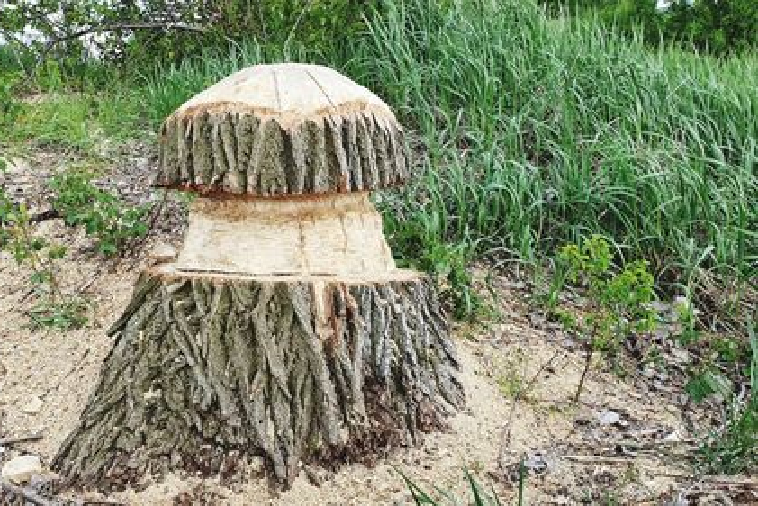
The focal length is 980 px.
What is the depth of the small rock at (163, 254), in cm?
303.3
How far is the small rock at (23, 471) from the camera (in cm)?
279.1
